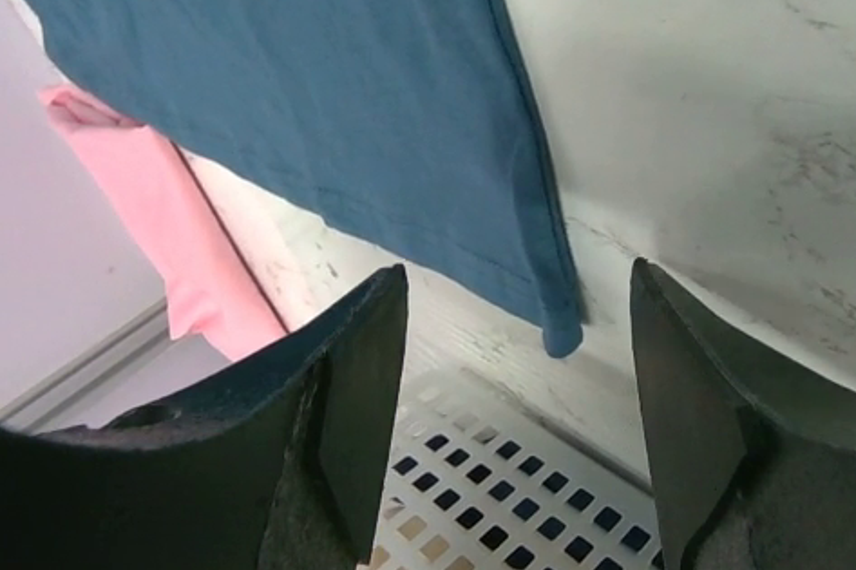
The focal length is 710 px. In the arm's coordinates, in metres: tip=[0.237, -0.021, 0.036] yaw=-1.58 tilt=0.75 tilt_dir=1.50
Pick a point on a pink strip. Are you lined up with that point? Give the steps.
Pink strip: at (172, 243)
Going straight down, the gripper lands at: (597, 206)
Gap right in the image ~ -0.307 m
Gap up in the image ~ -0.246 m
Image right, in the arm's axes = (cos(yaw), sin(yaw)) = (cos(-1.58), sin(-1.58)) = (-0.009, -1.000)
Image up, in the arm's axes = (-sin(yaw), cos(yaw)) = (1.000, -0.009)
Move = gap right * image right + gap up * image up = -0.307 * (-0.009, -1.000) + (-0.246) * (1.000, -0.009) = (-0.243, 0.309) m
New position = tip + move = (0.237, -0.021) + (-0.243, 0.309) = (-0.006, 0.288) m
Length of the move = sqrt((-0.243)**2 + 0.309**2) = 0.393 m
Lined up (within 0.02 m)? 0.393 >= 0.02, so no
